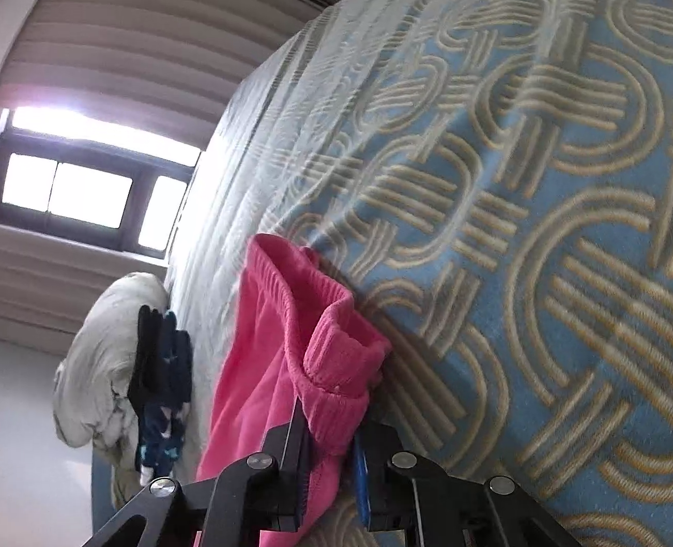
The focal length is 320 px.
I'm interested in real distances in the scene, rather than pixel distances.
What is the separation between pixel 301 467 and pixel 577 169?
121 millimetres

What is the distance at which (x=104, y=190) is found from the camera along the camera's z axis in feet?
6.169

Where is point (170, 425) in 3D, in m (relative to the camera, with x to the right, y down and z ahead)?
(-0.261, 0.229, 0.409)

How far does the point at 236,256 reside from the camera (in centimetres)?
36.0

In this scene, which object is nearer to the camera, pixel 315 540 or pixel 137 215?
pixel 315 540

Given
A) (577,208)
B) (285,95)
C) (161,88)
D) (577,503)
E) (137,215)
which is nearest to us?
(577,503)

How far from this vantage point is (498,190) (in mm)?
102

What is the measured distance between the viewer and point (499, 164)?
0.341ft

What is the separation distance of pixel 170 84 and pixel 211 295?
199.1 cm

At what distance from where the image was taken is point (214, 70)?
5.654 ft

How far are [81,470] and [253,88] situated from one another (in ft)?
6.569

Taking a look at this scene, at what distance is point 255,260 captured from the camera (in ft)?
0.568

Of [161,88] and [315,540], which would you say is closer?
[315,540]

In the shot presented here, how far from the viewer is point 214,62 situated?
66.96 inches

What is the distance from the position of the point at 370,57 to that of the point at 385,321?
0.740 feet

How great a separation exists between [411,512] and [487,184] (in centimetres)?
10.8

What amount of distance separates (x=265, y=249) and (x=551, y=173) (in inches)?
5.70

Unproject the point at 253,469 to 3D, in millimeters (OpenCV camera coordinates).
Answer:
(-20, 46, 64)

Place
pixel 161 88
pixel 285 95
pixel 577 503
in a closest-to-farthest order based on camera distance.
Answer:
1. pixel 577 503
2. pixel 285 95
3. pixel 161 88

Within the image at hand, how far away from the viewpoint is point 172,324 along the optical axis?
0.515 m

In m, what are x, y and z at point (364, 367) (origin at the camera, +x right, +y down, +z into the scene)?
(0.009, 0.029, 0.096)

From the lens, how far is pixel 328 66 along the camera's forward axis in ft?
0.990
